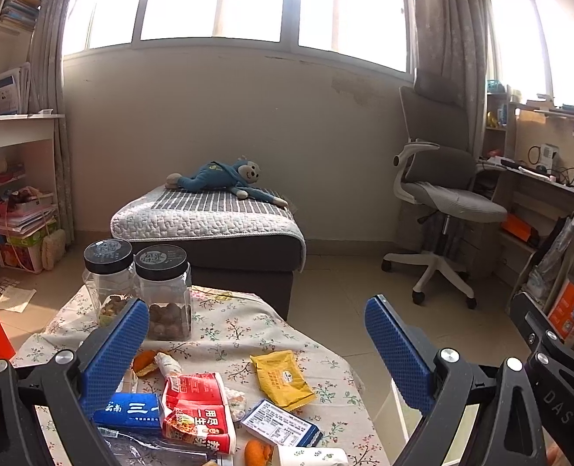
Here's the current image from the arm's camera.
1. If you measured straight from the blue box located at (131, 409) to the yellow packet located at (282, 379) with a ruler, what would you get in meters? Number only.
0.234
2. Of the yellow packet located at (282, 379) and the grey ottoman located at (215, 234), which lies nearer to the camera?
yellow packet
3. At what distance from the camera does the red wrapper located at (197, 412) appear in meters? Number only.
0.274
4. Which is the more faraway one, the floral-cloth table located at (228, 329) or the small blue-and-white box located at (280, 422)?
floral-cloth table
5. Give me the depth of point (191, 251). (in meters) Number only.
0.695
